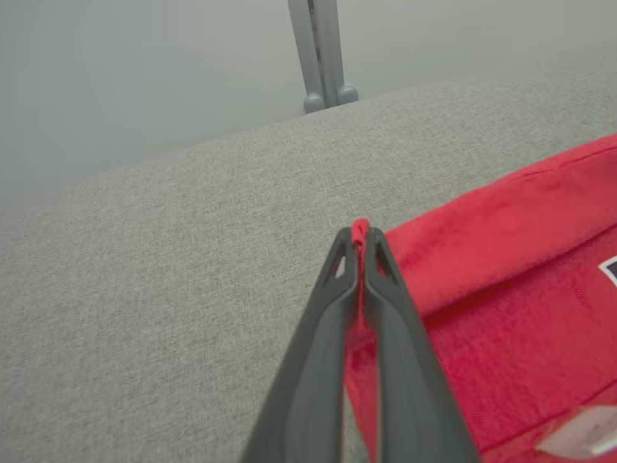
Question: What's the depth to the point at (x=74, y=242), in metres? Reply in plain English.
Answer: The camera sees the point at (x=74, y=242) at a depth of 0.232 m.

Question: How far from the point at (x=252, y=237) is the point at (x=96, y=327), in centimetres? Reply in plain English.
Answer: The point at (x=252, y=237) lies at a distance from the point at (x=96, y=327) of about 9.4 cm.

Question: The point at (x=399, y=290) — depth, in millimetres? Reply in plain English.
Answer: Seen from the camera, the point at (x=399, y=290) lies at a depth of 75 mm.

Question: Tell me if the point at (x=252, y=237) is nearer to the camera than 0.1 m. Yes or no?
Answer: No

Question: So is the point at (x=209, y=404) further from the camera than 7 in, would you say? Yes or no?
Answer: No

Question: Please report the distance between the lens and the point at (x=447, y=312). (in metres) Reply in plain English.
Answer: The camera is separated from the point at (x=447, y=312) by 0.148 m.

